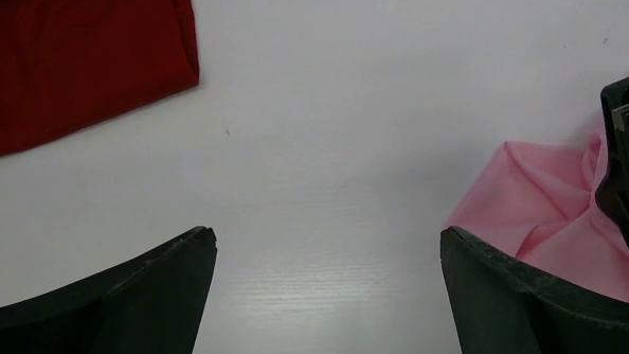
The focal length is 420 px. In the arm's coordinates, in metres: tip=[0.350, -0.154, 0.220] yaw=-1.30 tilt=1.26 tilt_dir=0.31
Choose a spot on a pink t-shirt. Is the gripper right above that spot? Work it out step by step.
Pink t-shirt: at (528, 205)
Going straight down, the gripper lands at: (362, 297)
Offset right in the picture: about 0.137 m
Offset up in the picture: about 0.069 m
Picture right, in the arm's axes = (cos(yaw), sin(yaw)) = (cos(-1.30), sin(-1.30)) = (0.267, -0.964)
Picture up, in the arm's axes = (-sin(yaw), cos(yaw)) = (0.964, 0.267)
Move = offset right * picture right + offset up * picture up = 0.137 * (0.267, -0.964) + 0.069 * (0.964, 0.267) = (0.103, -0.114) m
Goal = tip + move = (0.350, -0.154) + (0.103, -0.114) = (0.453, -0.268) m
Distance to move = sqrt(0.103^2 + (-0.114)^2) = 0.154 m
Lined up (within 0.02 m)? 0.154 >= 0.02, so no
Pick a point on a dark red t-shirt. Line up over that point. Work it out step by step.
Dark red t-shirt: at (85, 35)
Going straight down, the gripper lands at: (362, 297)
Offset right in the picture: about -0.280 m
Offset up in the picture: about 0.265 m
Picture right, in the arm's axes = (cos(yaw), sin(yaw)) = (cos(-1.30), sin(-1.30)) = (0.267, -0.964)
Picture up, in the arm's axes = (-sin(yaw), cos(yaw)) = (0.964, 0.267)
Move = offset right * picture right + offset up * picture up = -0.280 * (0.267, -0.964) + 0.265 * (0.964, 0.267) = (0.181, 0.341) m
Goal = tip + move = (0.350, -0.154) + (0.181, 0.341) = (0.531, 0.187) m
Distance to move = sqrt(0.181^2 + 0.341^2) = 0.386 m
Lined up before moving (within 0.02 m)? 0.386 >= 0.02, so no
